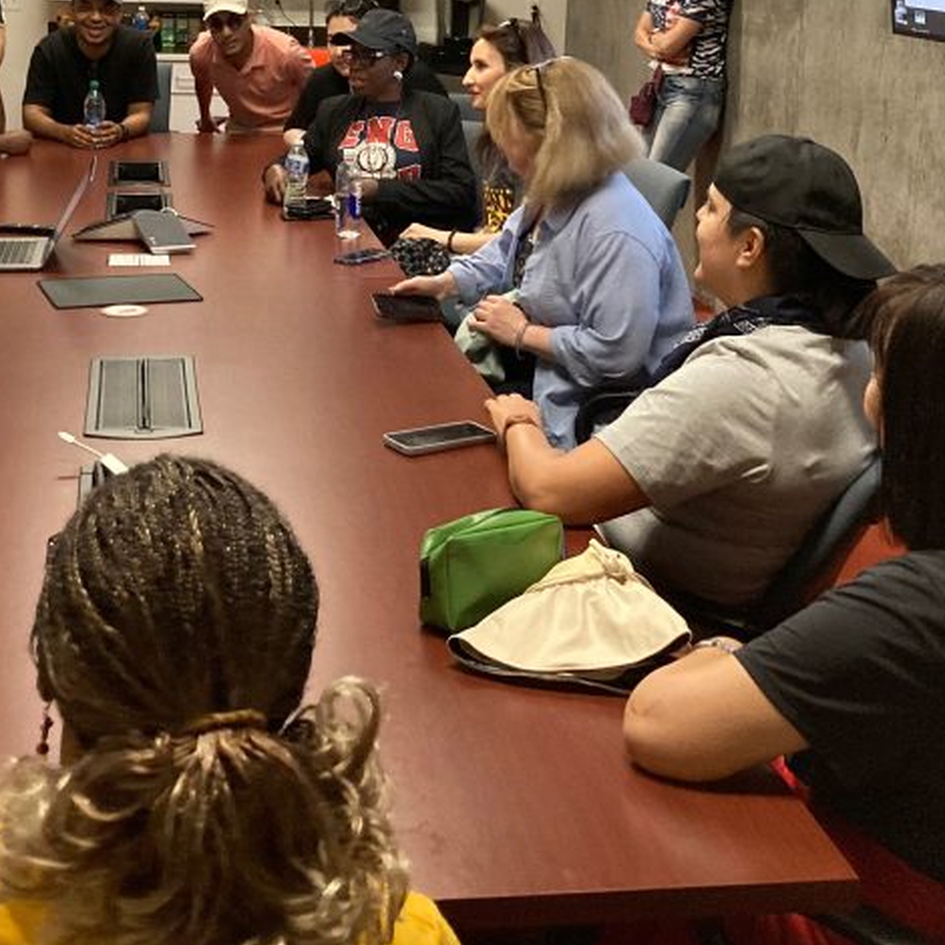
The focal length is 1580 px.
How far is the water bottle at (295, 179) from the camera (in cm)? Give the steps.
Edges: (296, 143), (295, 212)
Actual size across the view ≈ 18.9 cm
Apparent size = sqrt((296 - 295)^2 + (212 - 143)^2) = 69 px
Depth = focal length * actual size / apparent size = 1580 * 18.9 / 69 = 432.8 cm
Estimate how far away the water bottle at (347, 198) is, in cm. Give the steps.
Edges: (345, 152), (349, 244)
Actual size across the view ≈ 24.8 cm
Apparent size = sqrt((349 - 345)^2 + (244 - 152)^2) = 92 px
Depth = focal length * actual size / apparent size = 1580 * 24.8 / 92 = 425.9 cm
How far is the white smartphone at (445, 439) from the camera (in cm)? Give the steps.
Edges: (384, 447), (492, 430)
Actual size across the view ≈ 16.7 cm
Apparent size = sqrt((492 - 384)^2 + (447 - 430)^2) = 109 px
Depth = focal length * actual size / apparent size = 1580 * 16.7 / 109 = 242.1 cm
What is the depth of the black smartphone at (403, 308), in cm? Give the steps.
Edges: (374, 306), (442, 314)
Actual size across the view ≈ 14.0 cm
Apparent size = sqrt((442 - 374)^2 + (314 - 306)^2) = 68 px
Depth = focal length * actual size / apparent size = 1580 * 14.0 / 68 = 325.3 cm
